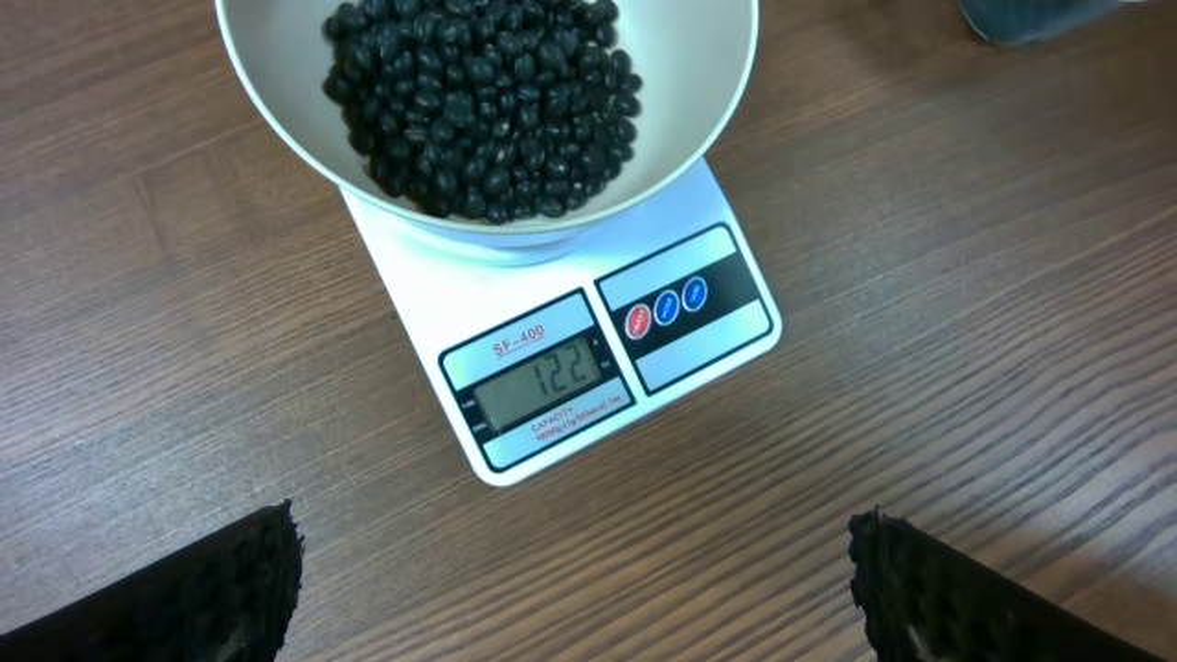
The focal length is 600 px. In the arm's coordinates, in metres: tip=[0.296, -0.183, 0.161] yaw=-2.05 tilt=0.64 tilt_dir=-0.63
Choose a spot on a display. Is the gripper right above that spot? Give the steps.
Display: pixel (561, 370)
Going straight down, the gripper lands at: (543, 475)
Error right in the picture ≈ 0.006 m
Error up in the picture ≈ 0.045 m
Picture right, in the arm's axes = (cos(yaw), sin(yaw)) = (cos(-2.05), sin(-2.05)) = (-0.461, -0.887)
Picture up, in the arm's axes = (-sin(yaw), cos(yaw)) = (0.887, -0.461)
Move = error right * picture right + error up * picture up = 0.006 * (-0.461, -0.887) + 0.045 * (0.887, -0.461) = (0.037, -0.026) m
Target = tip + move = (0.296, -0.183) + (0.037, -0.026) = (0.333, -0.209) m
Length of the move = sqrt(0.037^2 + (-0.026)^2) = 0.045 m
Lined up (within 0.02 m)? 0.045 >= 0.02, so no
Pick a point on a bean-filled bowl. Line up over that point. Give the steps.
Bean-filled bowl: pixel (504, 116)
Going straight down, the gripper lands at: (543, 475)
Error right in the picture ≈ -0.021 m
Error up in the picture ≈ 0.141 m
Picture right, in the arm's axes = (cos(yaw), sin(yaw)) = (cos(-2.05), sin(-2.05)) = (-0.461, -0.887)
Picture up, in the arm's axes = (-sin(yaw), cos(yaw)) = (0.887, -0.461)
Move = error right * picture right + error up * picture up = -0.021 * (-0.461, -0.887) + 0.141 * (0.887, -0.461) = (0.135, -0.046) m
Target = tip + move = (0.296, -0.183) + (0.135, -0.046) = (0.431, -0.229) m
Length of the move = sqrt(0.135^2 + (-0.046)^2) = 0.143 m
Lined up before the move (within 0.02 m)? 0.143 >= 0.02, so no
